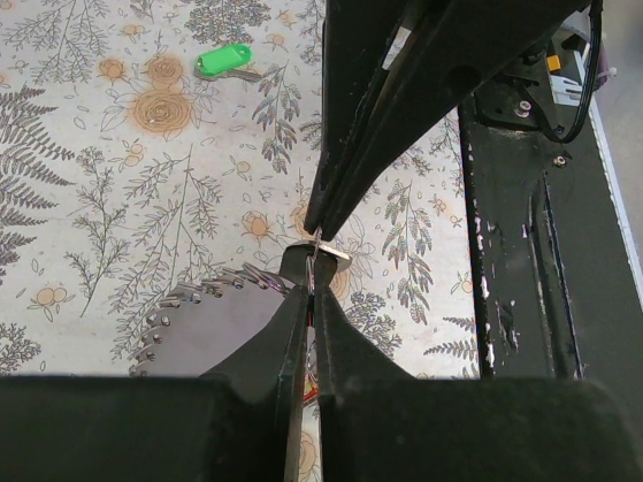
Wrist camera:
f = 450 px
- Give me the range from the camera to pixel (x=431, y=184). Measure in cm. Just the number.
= 33.8
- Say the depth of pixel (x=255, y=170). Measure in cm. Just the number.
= 31.9
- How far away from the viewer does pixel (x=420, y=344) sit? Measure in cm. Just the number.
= 28.4
